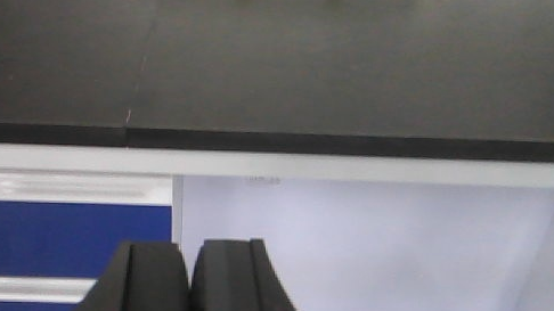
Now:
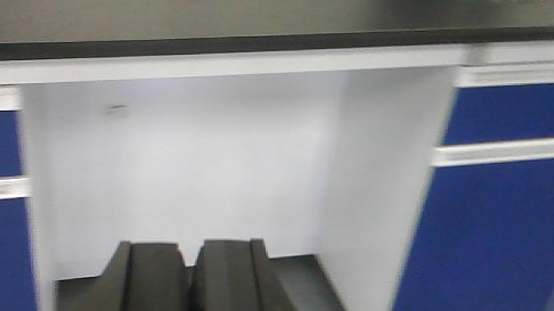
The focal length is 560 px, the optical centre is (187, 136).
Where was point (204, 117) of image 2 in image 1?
[369, 191]
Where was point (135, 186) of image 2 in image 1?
[271, 260]
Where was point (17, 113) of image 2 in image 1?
[164, 211]
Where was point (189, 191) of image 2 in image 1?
[337, 274]
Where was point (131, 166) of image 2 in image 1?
[270, 238]
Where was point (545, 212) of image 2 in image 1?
out of view
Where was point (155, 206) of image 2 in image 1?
[293, 286]
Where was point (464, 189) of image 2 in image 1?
out of view
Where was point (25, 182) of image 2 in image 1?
hidden
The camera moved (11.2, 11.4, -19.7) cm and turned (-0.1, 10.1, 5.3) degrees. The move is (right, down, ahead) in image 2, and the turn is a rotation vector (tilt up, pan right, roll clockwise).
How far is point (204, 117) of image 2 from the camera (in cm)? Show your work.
Same point in image 1: (369, 191)
Lens distortion: small
With the camera's turn undone = (369, 191) rotated by (0.1, -10.1, -5.3) degrees = (269, 176)
Disparity in x = 269 - 204 = 65 px
Pixels from centre = 269 - 187 = 82 px
Depth = (focal length * move right - pixels from centre * move ahead) / disparity = (560 * 11.2 - 82 * (-19.7)) / 65 = (6272 - (-1615.4)) / 65 = 7887.4 / 65 = 121.3 cm
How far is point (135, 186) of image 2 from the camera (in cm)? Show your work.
Same point in image 1: (271, 260)
Lens distortion: small
With the camera's turn undone = (271, 260) rotated by (0.1, -10.1, -5.3) degrees = (183, 254)
Disparity in y = 254 - 186 = 68 px
Pixels from centre = 254 - 136 = 118 px
Depth = (focal length * move down - pixels from centre * move ahead) / disparity = (560 * 11.4 - 118 * (-19.7)) / 68 = (6384 - (-2324.6)) / 68 = 8708.6 / 68 = 128.1 cm
